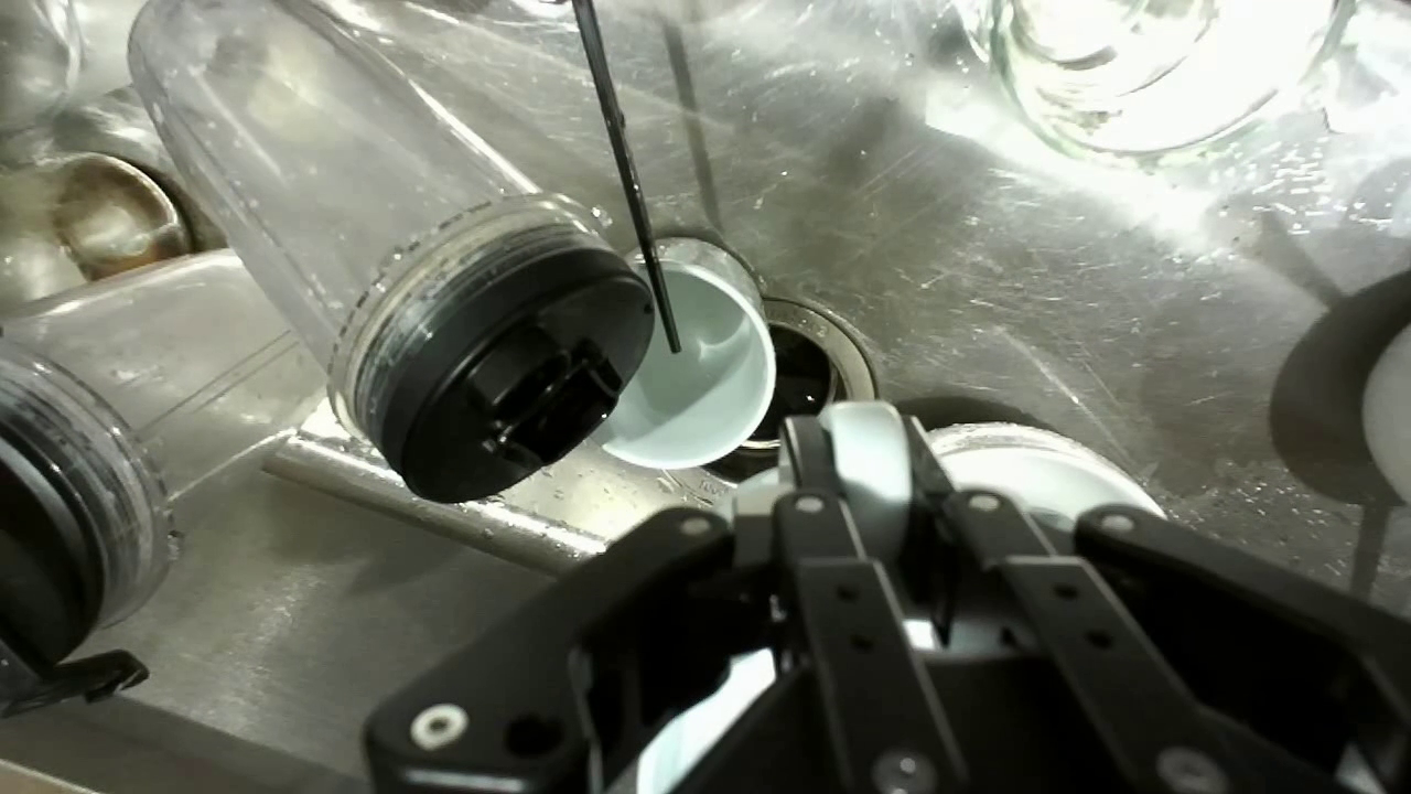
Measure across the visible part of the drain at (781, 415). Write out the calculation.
Physical span: about 9.0 cm
Edge pixels: (748, 476), (834, 322)
Span in pixels = sqrt((834 - 748)^2 + (476 - 322)^2) = 176 px
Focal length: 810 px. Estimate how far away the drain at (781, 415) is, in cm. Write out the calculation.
Depth = focal length * physical span / span in pixels = 810 * 9.0 / 176 = 41.4 cm
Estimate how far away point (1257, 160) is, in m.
0.325
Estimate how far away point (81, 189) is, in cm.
36.5
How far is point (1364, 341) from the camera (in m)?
0.351
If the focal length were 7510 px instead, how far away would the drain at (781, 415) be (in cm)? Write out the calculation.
Depth = focal length * physical span / span in pixels = 7510 * 9.0 / 176 = 384.0 cm
